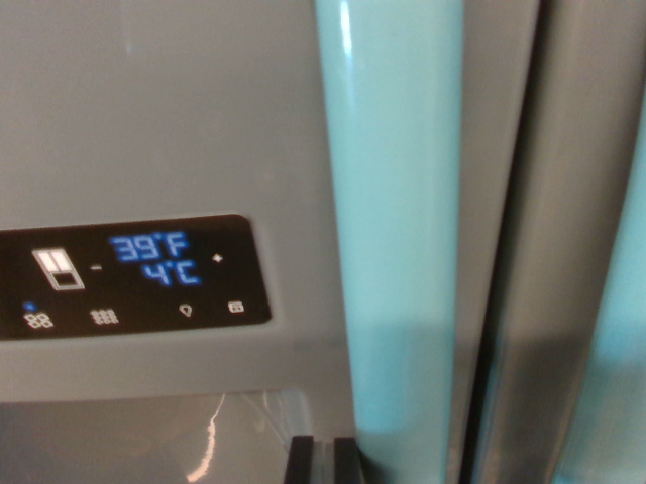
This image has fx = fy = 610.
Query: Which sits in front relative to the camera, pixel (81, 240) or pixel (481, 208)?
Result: Pixel (481, 208)
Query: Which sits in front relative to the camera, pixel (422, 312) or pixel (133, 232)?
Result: Pixel (422, 312)
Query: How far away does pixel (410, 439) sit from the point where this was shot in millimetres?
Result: 132 mm
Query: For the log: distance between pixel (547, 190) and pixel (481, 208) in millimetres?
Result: 14 mm
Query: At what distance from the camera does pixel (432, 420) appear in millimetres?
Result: 131 mm
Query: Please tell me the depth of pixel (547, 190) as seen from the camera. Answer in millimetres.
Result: 122 mm
